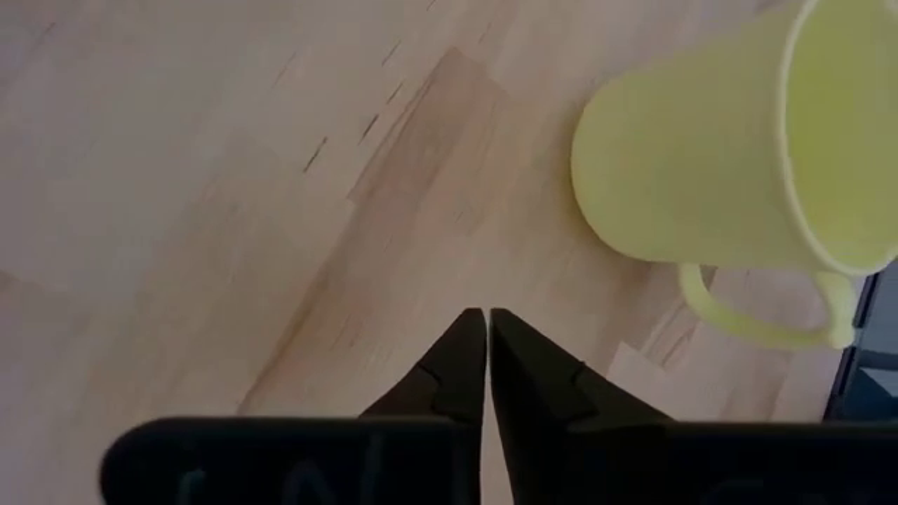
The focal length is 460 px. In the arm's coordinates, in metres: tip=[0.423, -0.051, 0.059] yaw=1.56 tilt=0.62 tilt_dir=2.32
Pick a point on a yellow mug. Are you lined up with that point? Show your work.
Yellow mug: at (716, 156)
Where the gripper would land if it went straight down: (400, 319)
Offset right in the image ≈ 0.070 m
Offset up in the image ≈ 0.051 m
Image right, in the arm's axes = (cos(yaw), sin(yaw)) = (cos(1.56), sin(1.56)) = (0.011, 1.000)
Image up, in the arm's axes = (-sin(yaw), cos(yaw)) = (-1.000, 0.011)
Move = offset right × image right + offset up × image up = 0.070 × (0.011, 1.000) + 0.051 × (-1.000, 0.011) = (-0.050, 0.071) m
Target = tip + move = (0.423, -0.051) + (-0.050, 0.071) = (0.373, 0.020) m
Distance to move = √((-0.050)² + 0.071²) = 0.087 m
Lined up (within 0.02 m)? 0.087 ≥ 0.02, so no
